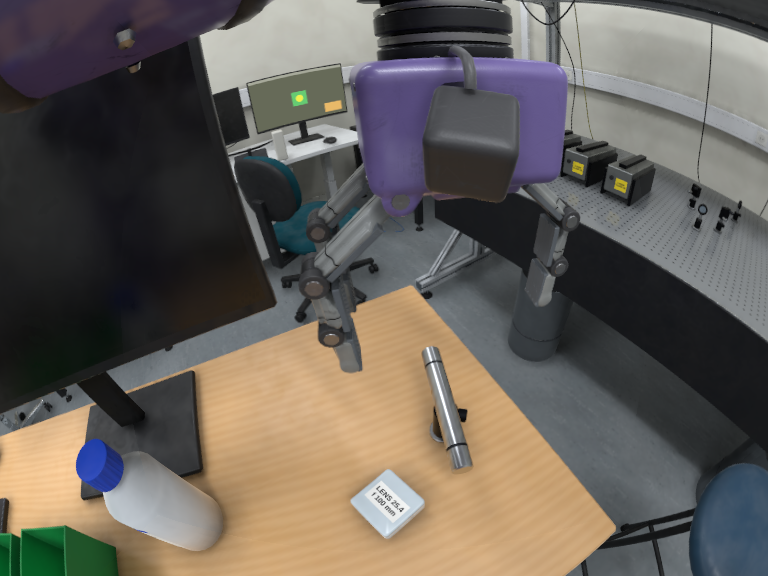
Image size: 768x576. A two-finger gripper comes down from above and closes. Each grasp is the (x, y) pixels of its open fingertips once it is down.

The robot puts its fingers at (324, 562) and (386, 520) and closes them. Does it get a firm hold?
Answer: No

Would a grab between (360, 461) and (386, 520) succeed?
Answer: No

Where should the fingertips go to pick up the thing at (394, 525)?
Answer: [[360, 529], [415, 481]]

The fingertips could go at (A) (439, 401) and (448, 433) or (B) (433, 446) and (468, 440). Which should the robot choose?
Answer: B

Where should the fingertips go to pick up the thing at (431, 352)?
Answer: [[415, 412], [468, 411]]

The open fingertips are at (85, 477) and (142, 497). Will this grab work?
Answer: Yes

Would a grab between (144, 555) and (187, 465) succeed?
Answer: No

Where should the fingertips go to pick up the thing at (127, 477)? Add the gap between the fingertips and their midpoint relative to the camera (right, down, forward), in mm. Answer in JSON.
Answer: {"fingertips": [[100, 515], [139, 444]], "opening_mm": 75, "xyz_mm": [-211, 153, 177]}

